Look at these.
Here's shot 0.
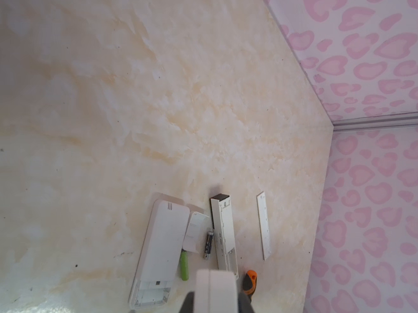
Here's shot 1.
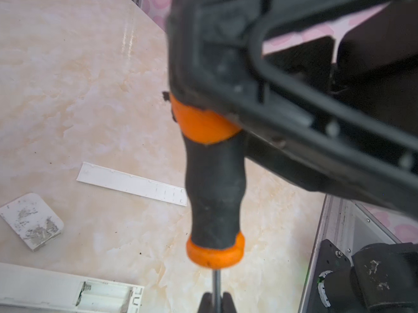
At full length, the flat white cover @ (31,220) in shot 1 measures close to 5.6 centimeters.
